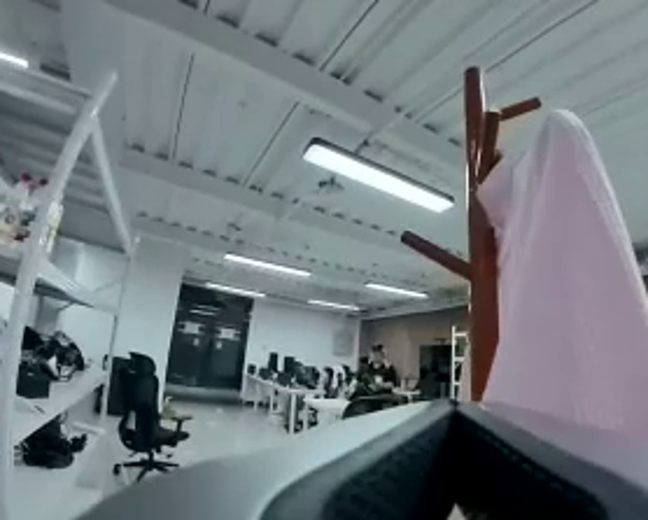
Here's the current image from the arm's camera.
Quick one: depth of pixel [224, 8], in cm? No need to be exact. around 163 cm
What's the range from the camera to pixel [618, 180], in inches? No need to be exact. around 87 in
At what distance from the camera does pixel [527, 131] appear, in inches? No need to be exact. around 80 in
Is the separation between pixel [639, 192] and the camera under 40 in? no
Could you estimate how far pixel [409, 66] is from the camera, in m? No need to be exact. around 1.77 m
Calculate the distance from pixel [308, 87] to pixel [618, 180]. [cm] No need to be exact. around 260 cm
